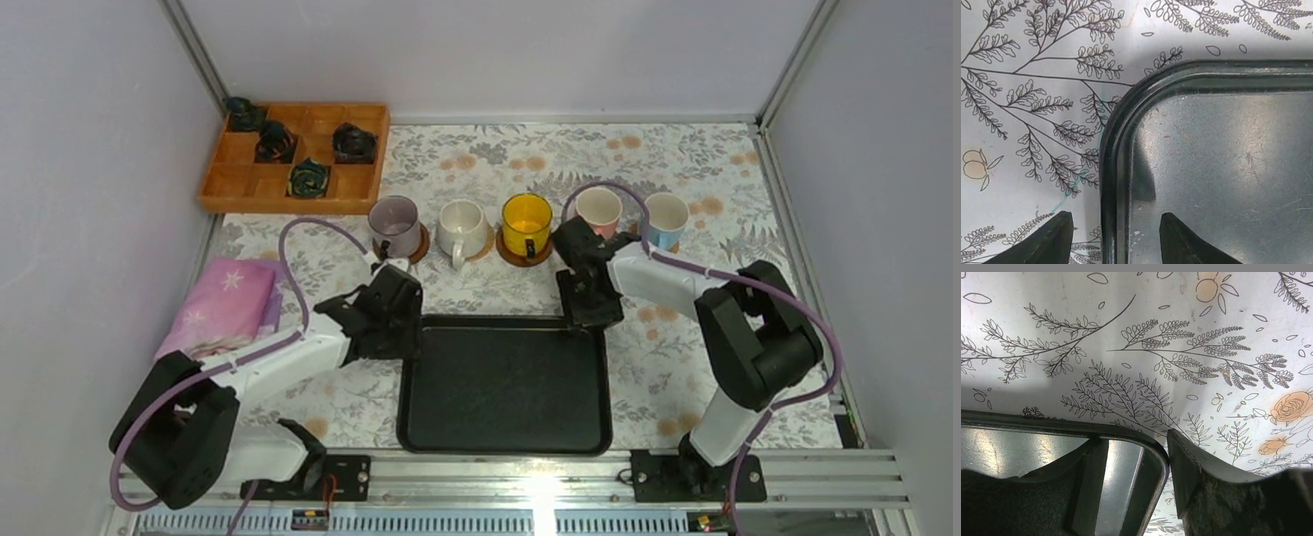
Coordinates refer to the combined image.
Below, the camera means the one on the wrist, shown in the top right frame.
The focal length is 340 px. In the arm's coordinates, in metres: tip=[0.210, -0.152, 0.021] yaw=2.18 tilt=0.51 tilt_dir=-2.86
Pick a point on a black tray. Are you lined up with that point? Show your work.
Black tray: pixel (1259, 181)
Where the gripper would land: (1111, 208)
Error right in the picture ≈ 0.074 m
Error up in the picture ≈ 0.008 m
Picture right, in the arm's axes = (cos(yaw), sin(yaw)) = (cos(2.18), sin(2.18)) = (-0.572, 0.820)
Picture up, in the arm's axes = (-sin(yaw), cos(yaw)) = (-0.820, -0.572)
Move = error right × picture right + error up × picture up = 0.074 × (-0.572, 0.820) + 0.008 × (-0.820, -0.572) = (-0.049, 0.056) m
Goal = tip + move = (0.210, -0.152) + (-0.049, 0.056) = (0.161, -0.096) m
Length of the move = √((-0.049)² + 0.056²) = 0.074 m
Lined up (within 0.02 m)? 0.074 ≥ 0.02, so no
